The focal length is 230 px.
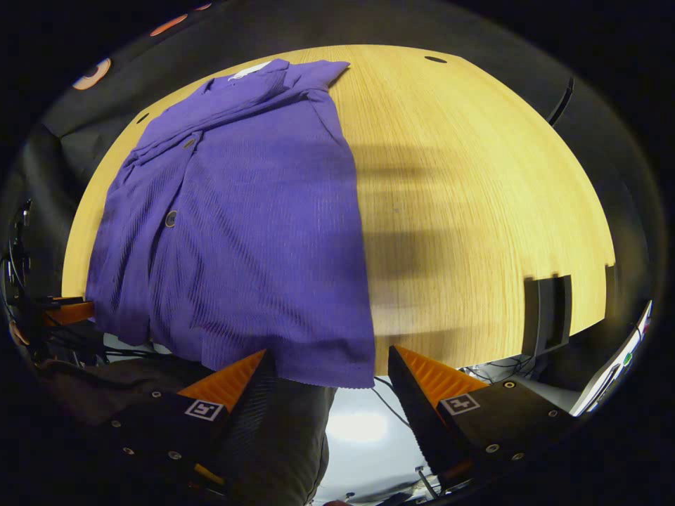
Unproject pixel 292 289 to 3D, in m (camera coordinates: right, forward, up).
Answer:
(-0.031, 0.150, -0.029)

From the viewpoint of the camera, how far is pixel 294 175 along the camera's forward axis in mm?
177

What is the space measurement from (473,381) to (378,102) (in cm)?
31.0

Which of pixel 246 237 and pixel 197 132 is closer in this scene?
pixel 246 237

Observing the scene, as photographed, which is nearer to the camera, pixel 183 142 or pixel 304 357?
pixel 304 357

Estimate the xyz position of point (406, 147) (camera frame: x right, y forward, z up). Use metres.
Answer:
(0.066, 0.185, 0.113)

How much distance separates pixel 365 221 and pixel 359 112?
16.0 cm

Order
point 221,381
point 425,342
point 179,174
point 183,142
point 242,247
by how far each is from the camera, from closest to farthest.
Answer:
point 221,381
point 425,342
point 242,247
point 179,174
point 183,142

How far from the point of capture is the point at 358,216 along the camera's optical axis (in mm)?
167

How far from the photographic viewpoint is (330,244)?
16.0cm

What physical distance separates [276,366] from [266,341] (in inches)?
0.93

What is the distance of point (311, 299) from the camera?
149mm

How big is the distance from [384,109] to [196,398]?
32.6 cm

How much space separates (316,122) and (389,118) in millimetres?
79

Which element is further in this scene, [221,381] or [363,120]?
[363,120]

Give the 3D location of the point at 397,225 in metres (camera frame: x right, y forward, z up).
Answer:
(0.045, 0.164, 0.024)

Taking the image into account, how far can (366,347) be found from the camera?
0.459ft

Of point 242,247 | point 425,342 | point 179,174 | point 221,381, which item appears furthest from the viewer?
point 179,174

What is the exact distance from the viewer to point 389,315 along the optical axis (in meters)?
0.148

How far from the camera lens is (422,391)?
0.276 ft

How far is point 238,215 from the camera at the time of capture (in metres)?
0.168

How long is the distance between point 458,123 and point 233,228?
0.881 feet

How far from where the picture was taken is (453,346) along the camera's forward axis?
137 mm
